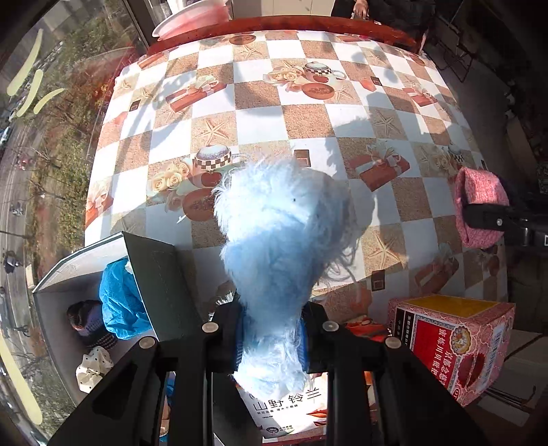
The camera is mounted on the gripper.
Operator: please estimate depth for the point at (207, 262)
[A] 43.1 centimeters [B] 23.3 centimeters
Robot: [B] 23.3 centimeters
Operator: How far is the point at (322, 301) from where the picture was taken?
[A] 10.3 centimeters [B] 22.6 centimeters [C] 7.0 centimeters [D] 15.3 centimeters
Robot: [B] 22.6 centimeters
Operator: The point at (207, 262) to the point at (396, 125), how far?
[A] 20.7 centimeters [B] 12.4 centimeters [C] 58.0 centimeters [D] 34.7 centimeters
Robot: [D] 34.7 centimeters
Operator: Could you estimate how far the point at (156, 123) is from the camera?
[A] 8.7 centimeters [B] 15.1 centimeters [C] 26.1 centimeters
Robot: [C] 26.1 centimeters
Operator: How far away does the point at (375, 277) sit from the point where this was shot?
[A] 22.9 centimeters [B] 13.2 centimeters [C] 4.4 centimeters [D] 7.6 centimeters
Robot: [A] 22.9 centimeters
Operator: what is distance of the point at (396, 125) to the camera
[A] 120.9 centimeters [B] 26.1 centimeters [C] 72.5 centimeters [D] 43.5 centimeters
Robot: [B] 26.1 centimeters
Operator: How far does the camera sit from the point at (369, 275)?
[A] 11.0 centimeters [B] 22.9 centimeters
Robot: [B] 22.9 centimeters
